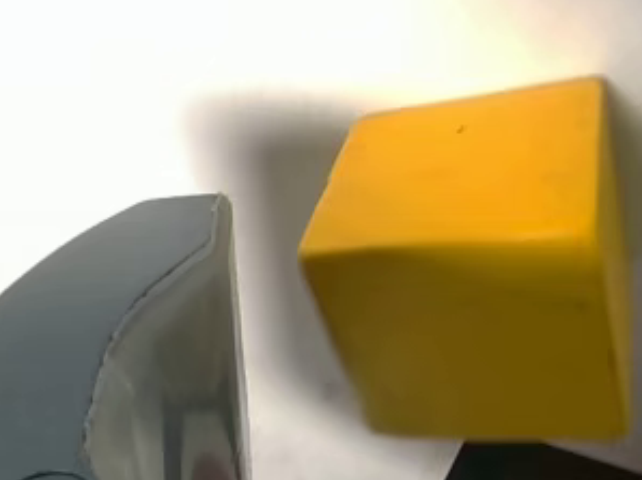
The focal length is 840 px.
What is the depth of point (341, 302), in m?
0.118
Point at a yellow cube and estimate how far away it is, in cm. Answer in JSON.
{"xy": [459, 248], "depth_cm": 10.9}
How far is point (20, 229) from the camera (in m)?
0.199
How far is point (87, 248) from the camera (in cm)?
10.5
